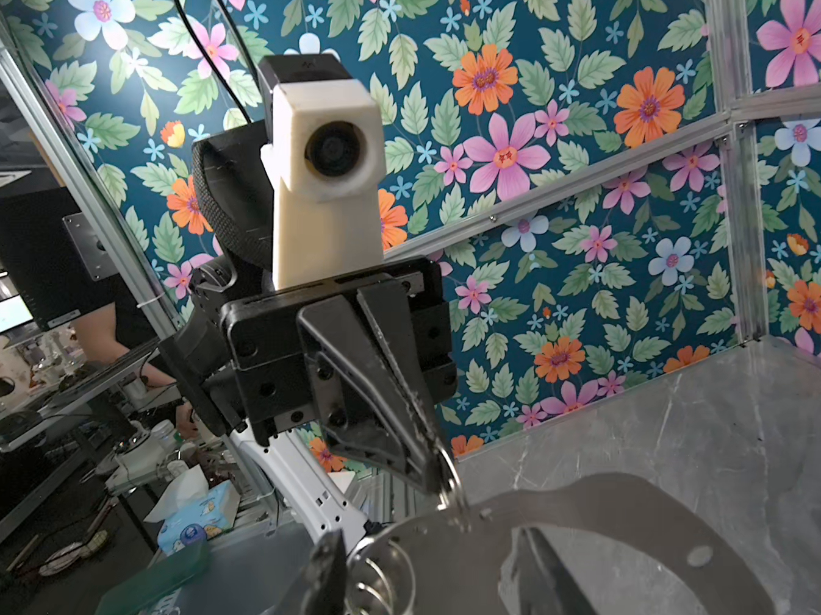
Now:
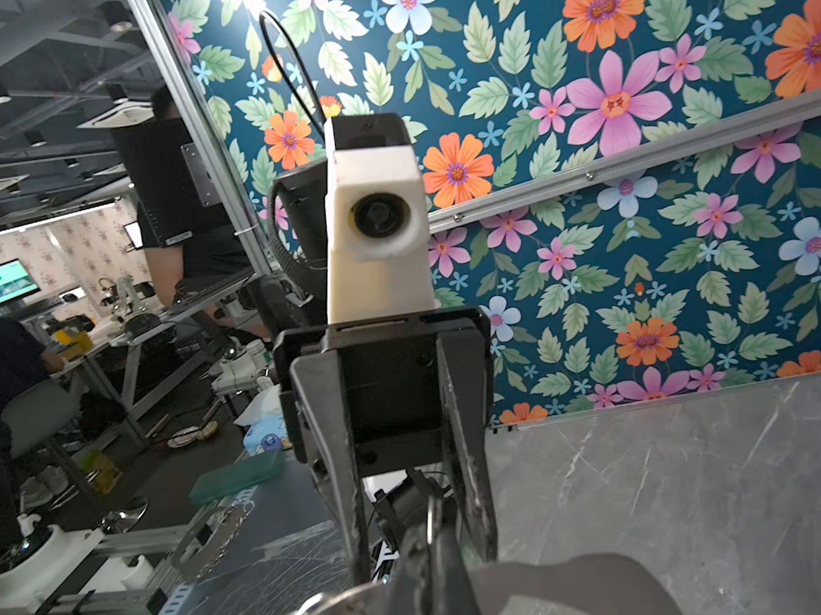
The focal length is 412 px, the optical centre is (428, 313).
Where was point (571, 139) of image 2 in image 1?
[473, 188]
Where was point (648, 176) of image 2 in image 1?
[540, 215]
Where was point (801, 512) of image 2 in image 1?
[706, 483]
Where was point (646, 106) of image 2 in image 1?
[530, 158]
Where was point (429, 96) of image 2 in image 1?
hidden
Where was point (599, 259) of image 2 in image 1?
[510, 290]
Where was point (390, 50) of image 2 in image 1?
hidden
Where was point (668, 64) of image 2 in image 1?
[542, 123]
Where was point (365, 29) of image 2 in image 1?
hidden
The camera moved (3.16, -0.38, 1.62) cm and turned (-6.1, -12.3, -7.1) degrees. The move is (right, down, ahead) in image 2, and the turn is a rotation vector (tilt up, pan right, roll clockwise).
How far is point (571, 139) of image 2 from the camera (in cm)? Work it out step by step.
In image 1: (473, 188)
Lens distortion: small, but non-square pixels can throw off triangulation
Depth by eye ≈ 63.7 cm
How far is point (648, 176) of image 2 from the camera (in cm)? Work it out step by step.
In image 1: (540, 215)
Lens distortion: small, but non-square pixels can throw off triangulation
Depth by eye ≈ 64.4 cm
